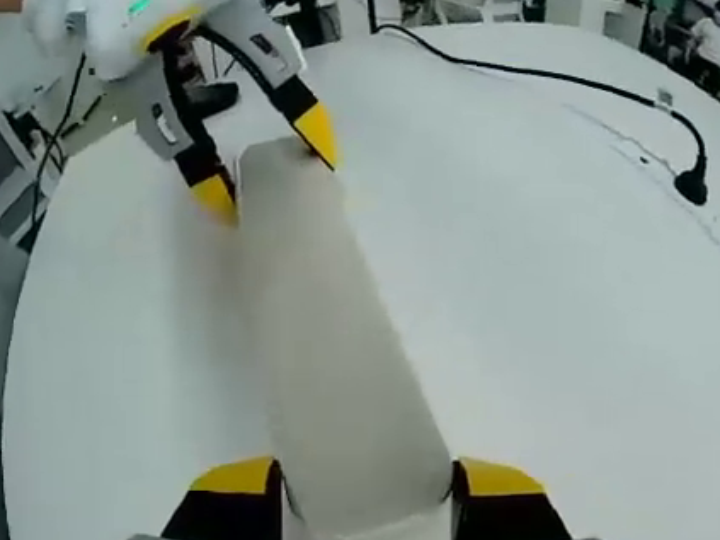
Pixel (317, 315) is 0.03 meters above the tabletop.
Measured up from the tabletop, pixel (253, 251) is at 0.03 meters.
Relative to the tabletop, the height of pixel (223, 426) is 0.00 meters.
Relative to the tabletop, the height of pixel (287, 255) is 0.03 meters.
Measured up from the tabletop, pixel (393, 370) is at 0.03 meters.
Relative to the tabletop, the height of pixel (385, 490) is 0.04 meters.
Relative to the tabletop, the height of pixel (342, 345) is 0.03 meters.
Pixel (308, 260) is 0.03 meters above the tabletop.
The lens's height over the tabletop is 0.15 meters.
